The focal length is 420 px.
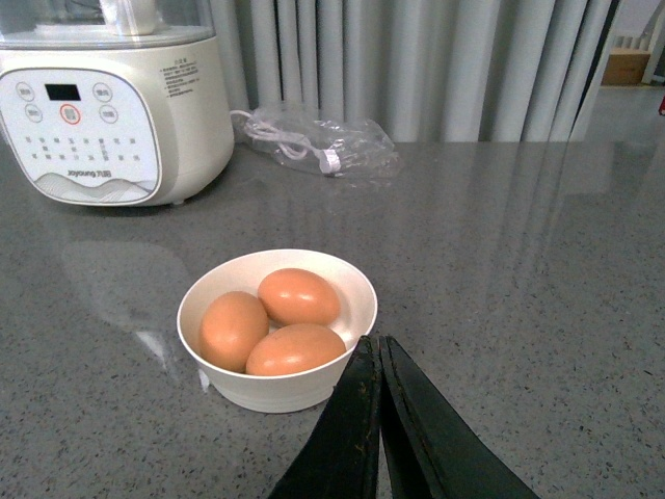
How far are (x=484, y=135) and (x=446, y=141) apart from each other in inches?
2.65

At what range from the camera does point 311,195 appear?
19.62 inches

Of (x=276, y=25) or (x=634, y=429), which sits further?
(x=276, y=25)

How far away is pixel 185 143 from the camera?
1.389 feet

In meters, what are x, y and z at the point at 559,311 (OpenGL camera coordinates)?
(0.172, -0.043, -0.313)

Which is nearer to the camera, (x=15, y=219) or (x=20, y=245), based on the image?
(x=20, y=245)

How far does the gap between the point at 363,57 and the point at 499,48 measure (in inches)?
8.21

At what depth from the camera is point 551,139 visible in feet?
2.231

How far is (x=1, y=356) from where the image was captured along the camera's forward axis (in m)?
0.280

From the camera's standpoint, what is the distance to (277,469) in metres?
0.210

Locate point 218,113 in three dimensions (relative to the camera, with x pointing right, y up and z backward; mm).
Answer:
(-132, 162, -475)

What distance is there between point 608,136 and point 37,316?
2.681 ft

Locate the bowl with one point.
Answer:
(358, 290)

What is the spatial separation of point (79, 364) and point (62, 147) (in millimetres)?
238

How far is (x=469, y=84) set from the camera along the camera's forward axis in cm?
63.2

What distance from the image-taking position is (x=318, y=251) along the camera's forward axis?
39.2cm

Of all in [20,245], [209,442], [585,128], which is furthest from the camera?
[585,128]

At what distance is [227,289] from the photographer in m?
0.282
